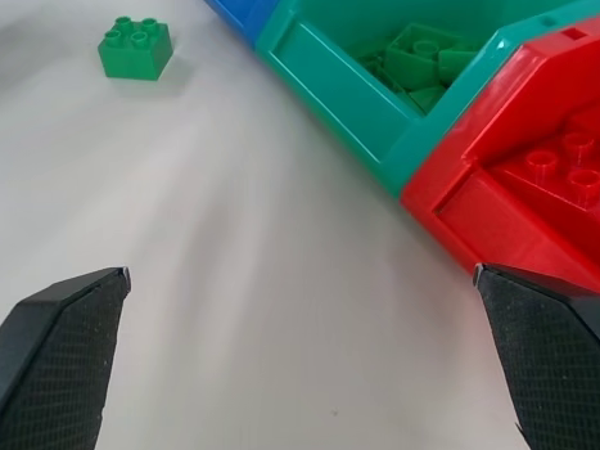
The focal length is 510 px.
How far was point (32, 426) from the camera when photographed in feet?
0.198

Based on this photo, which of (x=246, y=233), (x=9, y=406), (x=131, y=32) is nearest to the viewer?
(x=9, y=406)

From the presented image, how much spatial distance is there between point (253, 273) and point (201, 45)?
0.604 ft

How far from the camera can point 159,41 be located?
294 mm

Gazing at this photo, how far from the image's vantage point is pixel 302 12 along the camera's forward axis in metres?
0.245

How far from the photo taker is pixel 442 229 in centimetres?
18.9

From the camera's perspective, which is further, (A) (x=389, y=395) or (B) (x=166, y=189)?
(B) (x=166, y=189)

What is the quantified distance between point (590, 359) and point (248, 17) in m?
0.240

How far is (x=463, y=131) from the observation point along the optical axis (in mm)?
182

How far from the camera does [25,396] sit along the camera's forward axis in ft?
0.193

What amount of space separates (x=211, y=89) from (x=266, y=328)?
16.2 centimetres

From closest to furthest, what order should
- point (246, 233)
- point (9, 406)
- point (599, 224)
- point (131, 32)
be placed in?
point (9, 406) < point (599, 224) < point (246, 233) < point (131, 32)

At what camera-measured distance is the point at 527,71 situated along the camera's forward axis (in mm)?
171

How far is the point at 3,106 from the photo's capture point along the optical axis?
11.58 inches

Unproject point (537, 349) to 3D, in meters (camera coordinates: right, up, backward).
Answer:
(0.037, -0.020, -0.080)

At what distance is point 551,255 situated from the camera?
6.62 inches

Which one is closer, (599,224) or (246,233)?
(599,224)

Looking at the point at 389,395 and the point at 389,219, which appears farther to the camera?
the point at 389,219

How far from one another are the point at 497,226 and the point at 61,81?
10.49 inches

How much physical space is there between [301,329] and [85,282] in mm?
116

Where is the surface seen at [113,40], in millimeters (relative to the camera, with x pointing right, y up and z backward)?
(-104, 103, -282)

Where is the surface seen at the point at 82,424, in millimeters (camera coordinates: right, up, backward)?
(-33, -30, -75)

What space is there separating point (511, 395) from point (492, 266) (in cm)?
2.4
